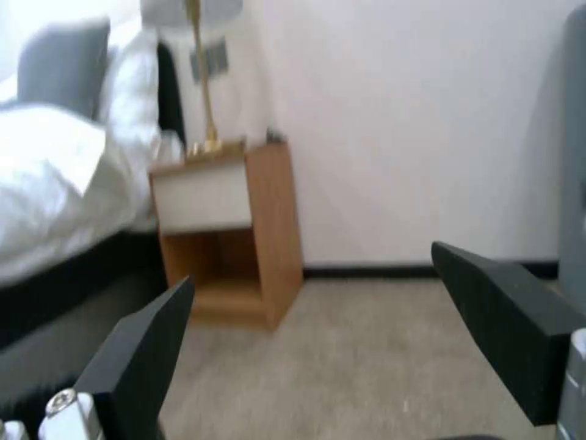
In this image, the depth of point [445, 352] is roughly 71.8 cm.
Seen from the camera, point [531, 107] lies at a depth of 82.2 cm.
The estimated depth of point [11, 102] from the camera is 105.9 cm.
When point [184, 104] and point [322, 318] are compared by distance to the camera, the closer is point [322, 318].
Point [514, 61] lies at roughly 81.8 cm from the camera.
